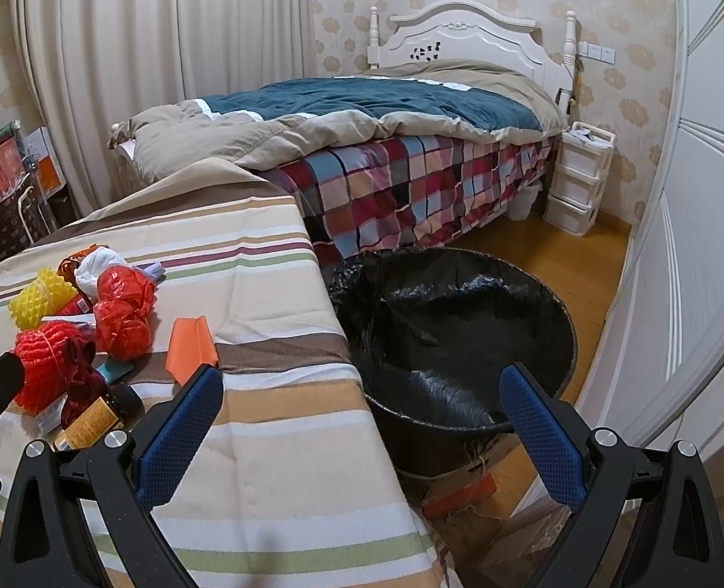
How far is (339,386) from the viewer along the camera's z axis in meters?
0.193

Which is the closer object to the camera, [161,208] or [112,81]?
[161,208]

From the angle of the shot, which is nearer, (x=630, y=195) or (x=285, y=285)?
(x=285, y=285)

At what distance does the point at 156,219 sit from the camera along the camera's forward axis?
37.3 centimetres

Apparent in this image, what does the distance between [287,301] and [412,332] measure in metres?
0.224

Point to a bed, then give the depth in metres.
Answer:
[389,138], 0.712 metres

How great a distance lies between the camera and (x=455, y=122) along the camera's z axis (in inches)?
30.60

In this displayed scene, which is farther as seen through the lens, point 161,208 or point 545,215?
point 545,215

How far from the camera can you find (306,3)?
175.9cm

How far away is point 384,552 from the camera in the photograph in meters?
0.120

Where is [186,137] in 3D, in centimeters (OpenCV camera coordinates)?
(-35.0, -30.6, 55.1)

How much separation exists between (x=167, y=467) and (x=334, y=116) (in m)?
0.642

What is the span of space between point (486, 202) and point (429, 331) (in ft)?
2.782

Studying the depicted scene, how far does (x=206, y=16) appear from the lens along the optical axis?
53.41 inches

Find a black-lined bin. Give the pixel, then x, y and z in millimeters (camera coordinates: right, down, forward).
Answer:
[454,342], at (121, 64, 428)

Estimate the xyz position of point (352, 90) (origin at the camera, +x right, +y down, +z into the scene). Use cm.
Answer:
(-3.8, -84.6, 122.3)

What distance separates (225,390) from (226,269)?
0.131m

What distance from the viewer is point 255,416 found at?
0.176 metres

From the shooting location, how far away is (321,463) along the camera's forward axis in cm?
15.6
